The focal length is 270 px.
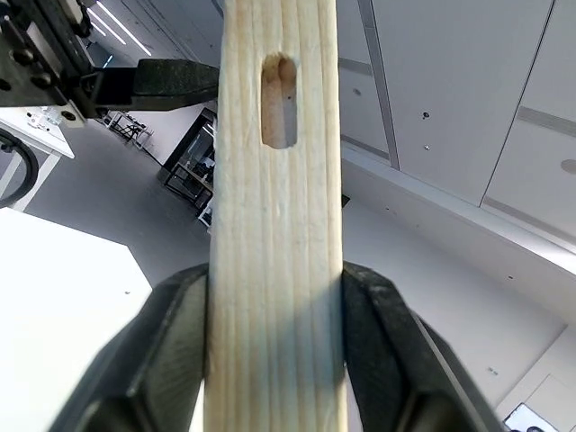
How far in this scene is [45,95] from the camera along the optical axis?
0.451ft

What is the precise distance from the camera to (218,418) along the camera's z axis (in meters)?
0.076

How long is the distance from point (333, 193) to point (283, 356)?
5.2 centimetres

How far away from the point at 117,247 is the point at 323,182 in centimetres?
77.0

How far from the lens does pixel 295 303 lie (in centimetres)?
8.0

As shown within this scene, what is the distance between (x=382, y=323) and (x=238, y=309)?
0.040 metres

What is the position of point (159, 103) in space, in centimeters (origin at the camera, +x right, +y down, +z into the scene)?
(-7.0, -7.4, 15.2)

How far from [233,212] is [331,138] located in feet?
0.135

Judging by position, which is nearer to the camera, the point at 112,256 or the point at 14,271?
the point at 14,271

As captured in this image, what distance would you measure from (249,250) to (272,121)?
0.049 metres

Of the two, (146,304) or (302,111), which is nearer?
(146,304)

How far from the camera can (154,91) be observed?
0.490 feet

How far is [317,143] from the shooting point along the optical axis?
0.300 ft

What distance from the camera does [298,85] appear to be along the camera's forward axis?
0.315 feet

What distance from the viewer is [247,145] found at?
89 millimetres

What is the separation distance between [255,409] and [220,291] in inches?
1.32

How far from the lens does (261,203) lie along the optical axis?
0.282 ft

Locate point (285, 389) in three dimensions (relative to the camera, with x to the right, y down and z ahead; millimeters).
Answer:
(0, 42, 76)

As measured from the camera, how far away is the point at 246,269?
0.081 m

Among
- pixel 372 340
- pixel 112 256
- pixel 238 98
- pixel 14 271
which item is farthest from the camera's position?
pixel 112 256

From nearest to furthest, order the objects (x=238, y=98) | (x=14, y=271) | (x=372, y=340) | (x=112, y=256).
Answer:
1. (x=372, y=340)
2. (x=238, y=98)
3. (x=14, y=271)
4. (x=112, y=256)

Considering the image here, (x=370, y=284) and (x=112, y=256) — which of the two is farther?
(x=112, y=256)

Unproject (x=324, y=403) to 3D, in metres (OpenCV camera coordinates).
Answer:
(0.011, 0.046, 0.075)
